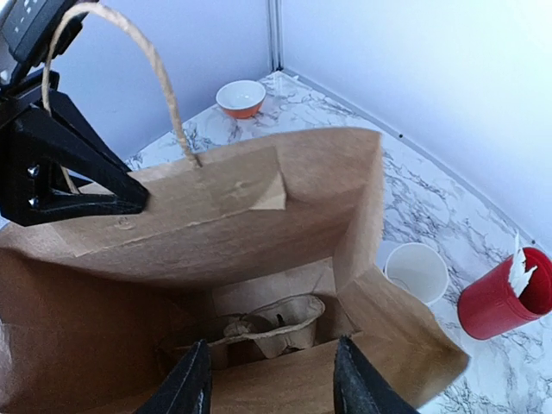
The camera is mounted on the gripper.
Q: i need the depth for the orange bowl near 241,97
Give it in metres. Digits only.
A: 0.711
Q: i need the depth for the spot at 500,204
Give it in metres. Digits only.
A: 0.523
Q: Say the depth of the spot at 427,203. Give it in metres. Digits only.
A: 0.540
Q: What's the distance between the orange bowl near 241,97 and the spot at 427,203 in metres? Digits only.
A: 0.498
Q: Next: the spot at 415,111 or the spot at 289,106, which is closer to the camera?
A: spot at 415,111
